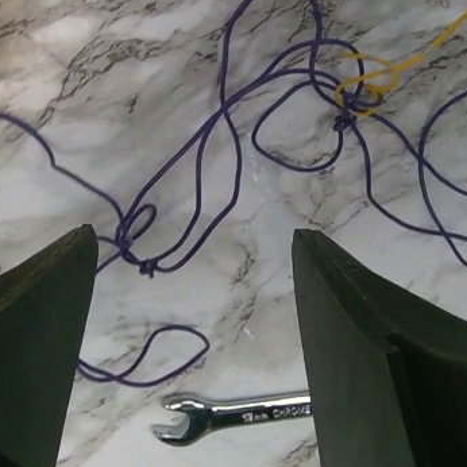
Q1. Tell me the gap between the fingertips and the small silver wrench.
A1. ~5.0 inches

